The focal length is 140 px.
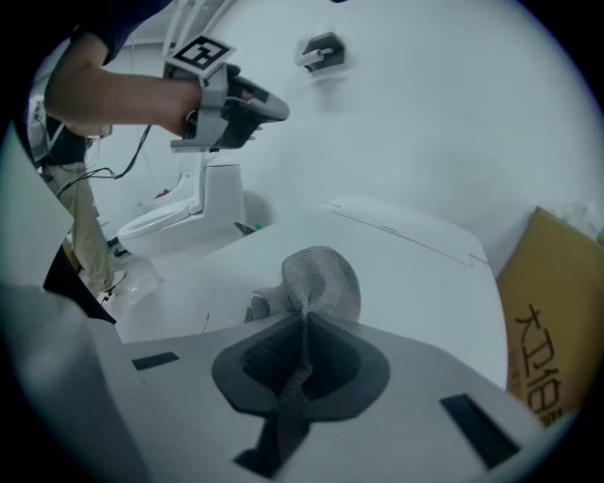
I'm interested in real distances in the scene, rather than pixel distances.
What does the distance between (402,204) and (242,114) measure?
52.9 cm

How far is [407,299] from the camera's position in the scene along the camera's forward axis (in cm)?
13.4

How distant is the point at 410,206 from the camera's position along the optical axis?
42.7cm

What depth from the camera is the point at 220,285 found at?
15.5 centimetres

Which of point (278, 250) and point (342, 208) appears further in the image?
point (342, 208)

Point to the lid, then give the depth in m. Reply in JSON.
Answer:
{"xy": [406, 274], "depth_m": 0.165}

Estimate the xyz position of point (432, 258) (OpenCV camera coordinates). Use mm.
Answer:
(205, 27, 183)

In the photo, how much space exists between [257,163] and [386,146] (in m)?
0.806

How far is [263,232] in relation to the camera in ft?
0.837

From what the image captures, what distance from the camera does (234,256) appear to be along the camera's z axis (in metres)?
0.199

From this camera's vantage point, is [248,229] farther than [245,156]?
Yes

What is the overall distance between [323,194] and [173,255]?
873mm

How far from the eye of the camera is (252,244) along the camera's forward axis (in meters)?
0.223

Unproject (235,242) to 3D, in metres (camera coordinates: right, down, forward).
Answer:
(-0.116, 0.001, 0.226)

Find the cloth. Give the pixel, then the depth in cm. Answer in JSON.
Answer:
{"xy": [315, 283], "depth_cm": 12.0}

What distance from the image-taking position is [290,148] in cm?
66.3

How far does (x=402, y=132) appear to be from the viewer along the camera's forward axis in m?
0.342

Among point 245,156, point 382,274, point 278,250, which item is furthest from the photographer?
point 245,156

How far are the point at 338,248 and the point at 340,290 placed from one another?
10.1cm
